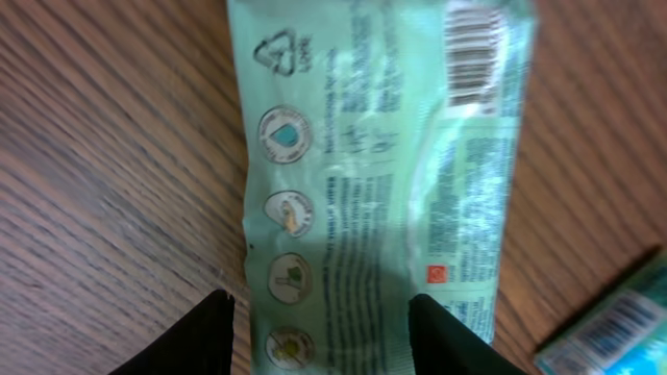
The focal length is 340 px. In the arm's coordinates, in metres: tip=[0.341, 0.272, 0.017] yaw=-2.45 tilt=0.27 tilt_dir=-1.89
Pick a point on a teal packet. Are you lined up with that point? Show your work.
Teal packet: pixel (615, 344)
Where the gripper would land: (329, 310)
Error right in the image ≈ 0.112 m
Error up in the image ≈ -0.033 m
Image right, in the arm's axes = (cos(yaw), sin(yaw)) = (cos(-2.45), sin(-2.45)) = (-0.770, -0.638)
Image up, in the arm's axes = (-sin(yaw), cos(yaw)) = (0.638, -0.770)
Move = error right × image right + error up × image up = 0.112 × (-0.770, -0.638) + (-0.033) × (0.638, -0.770) = (-0.107, -0.046) m
New position = tip + move = (0.341, 0.272) + (-0.107, -0.046) = (0.234, 0.226) m
Length of the move = √((-0.107)² + (-0.046)²) = 0.116 m
Lined up (within 0.02 m)? 0.116 ≥ 0.02, so no
